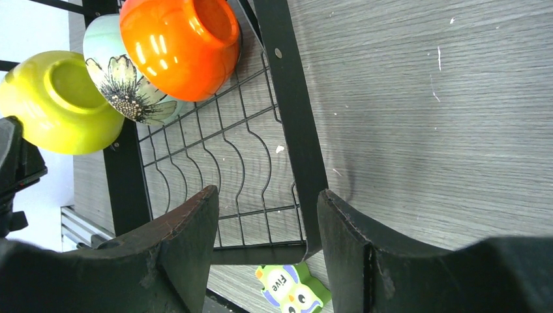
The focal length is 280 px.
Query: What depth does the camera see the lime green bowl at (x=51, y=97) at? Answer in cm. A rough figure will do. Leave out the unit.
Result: 26
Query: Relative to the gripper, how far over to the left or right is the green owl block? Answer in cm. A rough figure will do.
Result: right by 2
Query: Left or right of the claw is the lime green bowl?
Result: left
